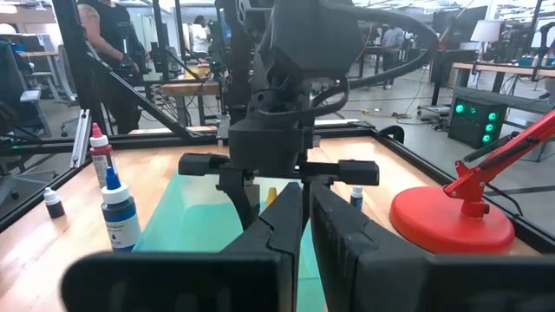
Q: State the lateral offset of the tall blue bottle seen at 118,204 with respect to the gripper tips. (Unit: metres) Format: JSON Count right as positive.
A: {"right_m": -0.169}
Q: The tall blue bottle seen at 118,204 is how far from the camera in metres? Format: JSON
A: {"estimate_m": 0.277}
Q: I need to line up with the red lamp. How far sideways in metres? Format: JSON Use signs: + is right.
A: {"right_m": 0.212}
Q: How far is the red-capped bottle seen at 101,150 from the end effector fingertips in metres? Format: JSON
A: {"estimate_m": 0.360}
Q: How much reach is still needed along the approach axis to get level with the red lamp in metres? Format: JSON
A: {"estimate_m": 0.230}
